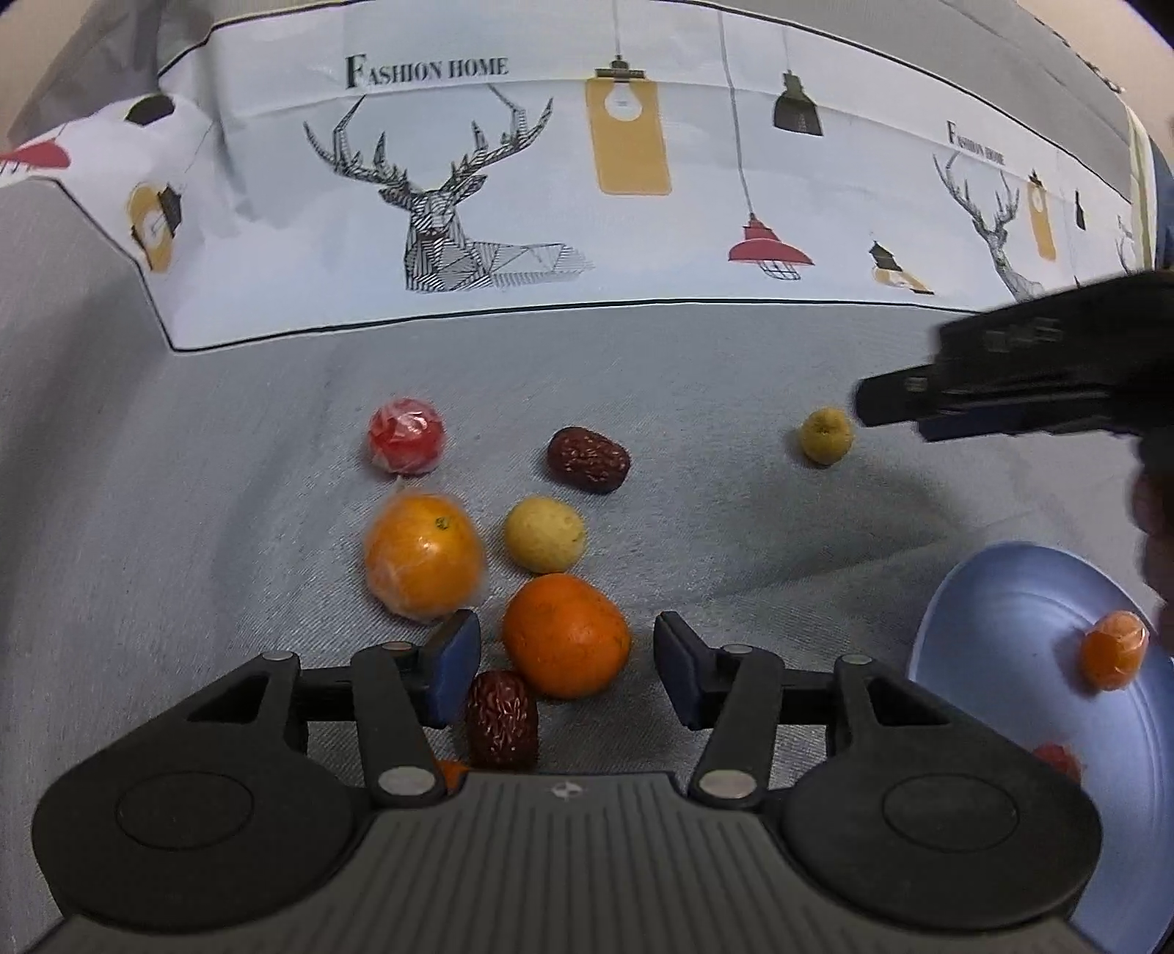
To be horizontally centred in the photo, the red fruit at (405,432) would need to move right.
Since the grey cloth at (185,505) won't move, the orange at (569,641) must go to the left in the image to meet it.
To place the grey cloth at (185,505) at the blue plate at (1004,624), the robot would have to move it horizontally to the right in the image.
the red fruit at (405,432) is the destination; in depth from the camera, the orange at (569,641) goes farther
The answer for where the red fruit at (405,432) is vertically in the image relative to the blue plate at (1004,624) is up.
